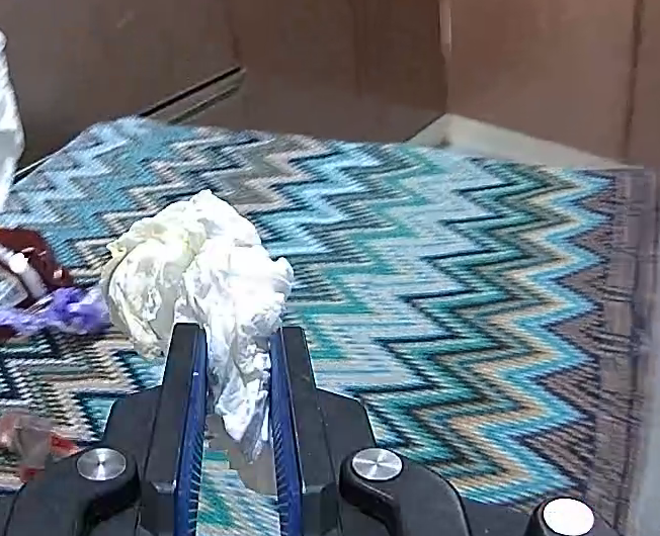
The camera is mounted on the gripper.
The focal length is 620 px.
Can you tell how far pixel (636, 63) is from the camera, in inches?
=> Pixel (636, 63) sits about 42.2 in away.
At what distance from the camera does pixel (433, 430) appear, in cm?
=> Around 33.9 cm.
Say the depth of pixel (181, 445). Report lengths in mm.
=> It's roughly 84 mm from the lens.
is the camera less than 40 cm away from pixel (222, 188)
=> no
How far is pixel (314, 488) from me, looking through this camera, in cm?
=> Pixel (314, 488) sits about 7.9 cm away.
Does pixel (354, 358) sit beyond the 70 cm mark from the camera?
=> no
